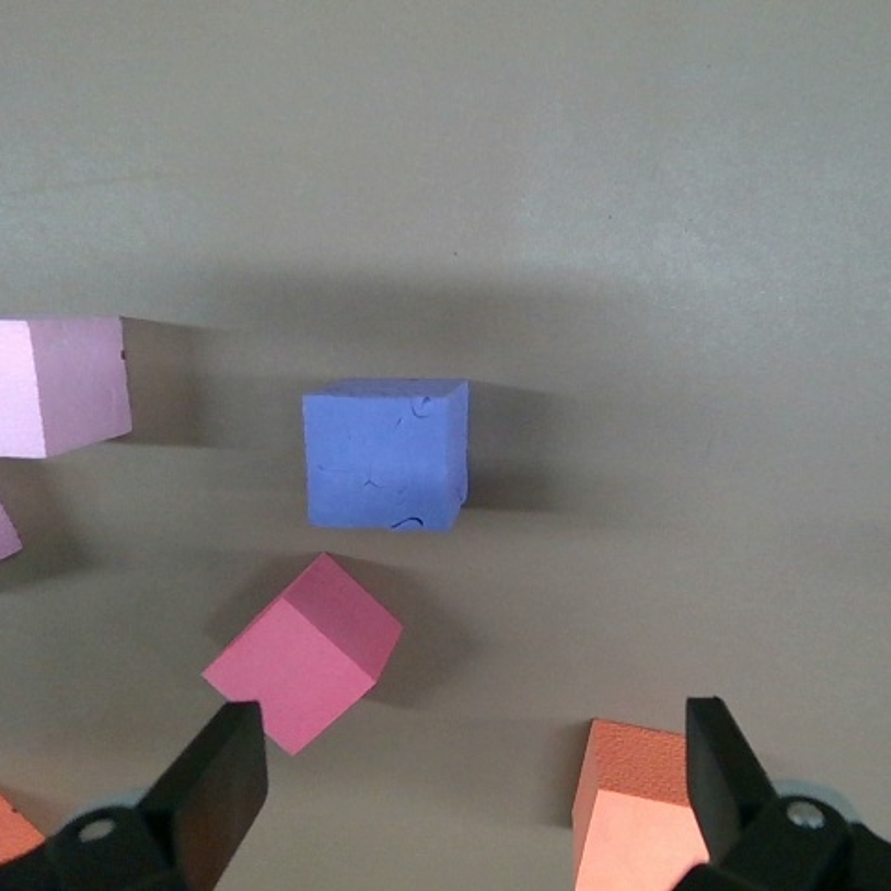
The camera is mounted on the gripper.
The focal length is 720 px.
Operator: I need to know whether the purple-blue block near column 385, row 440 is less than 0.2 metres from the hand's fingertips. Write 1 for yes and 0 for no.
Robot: 1
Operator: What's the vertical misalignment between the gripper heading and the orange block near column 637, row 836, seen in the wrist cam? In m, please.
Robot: Down 0.144 metres.
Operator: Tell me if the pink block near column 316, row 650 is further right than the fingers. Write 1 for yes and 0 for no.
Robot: 0
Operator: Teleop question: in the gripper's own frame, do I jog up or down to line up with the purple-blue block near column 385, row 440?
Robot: Up.
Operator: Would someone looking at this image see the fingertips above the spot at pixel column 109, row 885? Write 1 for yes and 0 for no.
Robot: 1.
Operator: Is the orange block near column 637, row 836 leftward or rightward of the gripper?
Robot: Right.
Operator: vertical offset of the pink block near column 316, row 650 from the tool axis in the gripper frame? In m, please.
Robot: Down 0.051 metres.
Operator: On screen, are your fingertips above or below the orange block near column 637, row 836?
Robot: Above.
